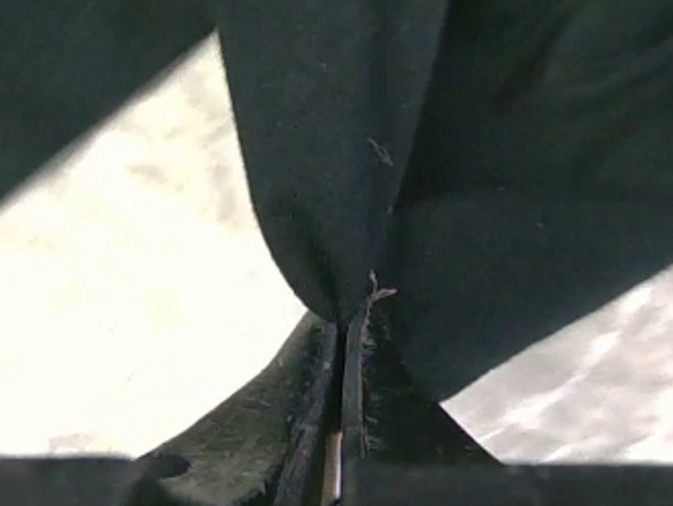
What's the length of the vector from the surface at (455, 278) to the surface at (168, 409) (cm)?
9.0 centimeters
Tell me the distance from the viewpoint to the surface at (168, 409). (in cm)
22.8 centimeters
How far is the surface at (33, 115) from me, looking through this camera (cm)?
19.4 centimeters
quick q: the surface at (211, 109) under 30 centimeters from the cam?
yes
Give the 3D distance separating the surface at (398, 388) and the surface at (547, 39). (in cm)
12.6 centimeters
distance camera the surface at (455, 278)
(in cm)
20.1 centimeters
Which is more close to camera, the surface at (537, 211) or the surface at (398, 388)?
the surface at (398, 388)
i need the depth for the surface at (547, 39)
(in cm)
19.5 centimeters
